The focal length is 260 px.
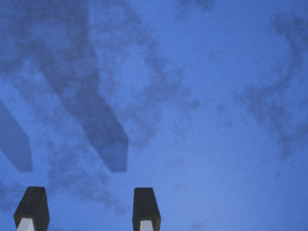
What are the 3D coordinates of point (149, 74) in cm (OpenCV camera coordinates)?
(-0.2, -2.0, 12.7)

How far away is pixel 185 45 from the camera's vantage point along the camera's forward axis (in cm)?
12.6

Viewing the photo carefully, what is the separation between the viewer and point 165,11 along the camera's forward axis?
0.392 feet

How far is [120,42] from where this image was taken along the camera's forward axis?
0.120 meters

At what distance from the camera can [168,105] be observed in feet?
0.438

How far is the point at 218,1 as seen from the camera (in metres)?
0.122

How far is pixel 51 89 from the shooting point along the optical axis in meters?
0.120

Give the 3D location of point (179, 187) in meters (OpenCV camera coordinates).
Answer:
(0.016, 0.042, 0.149)

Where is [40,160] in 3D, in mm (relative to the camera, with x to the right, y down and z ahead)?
(-62, 24, 130)

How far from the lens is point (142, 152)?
0.455 feet

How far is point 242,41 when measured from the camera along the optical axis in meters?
0.130

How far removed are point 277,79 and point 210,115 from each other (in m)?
0.047

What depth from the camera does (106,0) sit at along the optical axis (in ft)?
0.371
